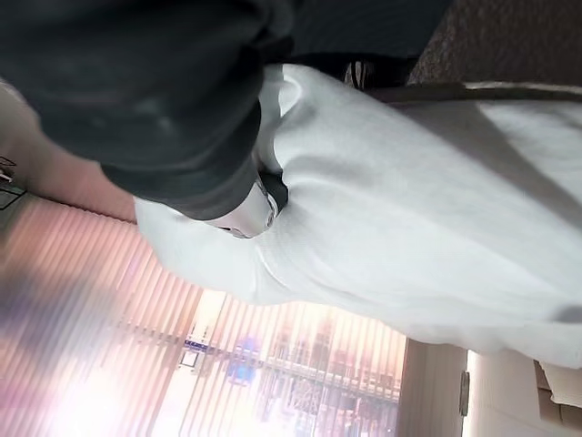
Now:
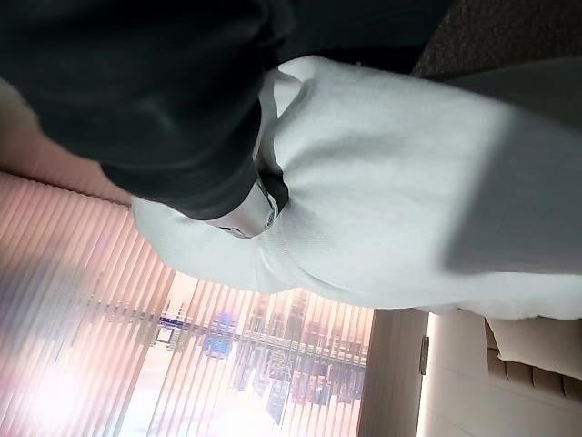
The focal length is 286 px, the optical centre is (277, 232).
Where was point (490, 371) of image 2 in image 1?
[542, 415]
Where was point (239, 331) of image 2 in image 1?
[263, 358]
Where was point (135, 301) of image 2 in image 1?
[162, 324]
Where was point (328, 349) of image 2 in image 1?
[357, 380]
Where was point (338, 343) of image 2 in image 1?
[368, 375]
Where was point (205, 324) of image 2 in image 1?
[229, 349]
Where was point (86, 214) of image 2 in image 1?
[120, 238]
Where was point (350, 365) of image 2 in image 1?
[381, 400]
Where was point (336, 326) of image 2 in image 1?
[364, 356]
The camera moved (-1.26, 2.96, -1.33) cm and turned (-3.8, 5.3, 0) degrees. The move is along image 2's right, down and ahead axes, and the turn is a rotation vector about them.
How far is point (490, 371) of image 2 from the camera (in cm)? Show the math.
Same point in image 1: (542, 415)
Lens distortion: small
Corrected for the turn = (542, 415) rotated by (3.8, -5.3, 0) degrees = (488, 377)
Shift in y = 377 − 371 = 6 px, too small to triangulate
Depth by eye ≈ 128.6 cm
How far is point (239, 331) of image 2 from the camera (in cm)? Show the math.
Same point in image 1: (263, 358)
Lens distortion: small
Corrected for the turn = (263, 358) rotated by (3.8, -5.3, 0) degrees = (237, 337)
Shift in y = 337 − 331 = 6 px, too small to triangulate
Depth by eye ≈ 185.1 cm
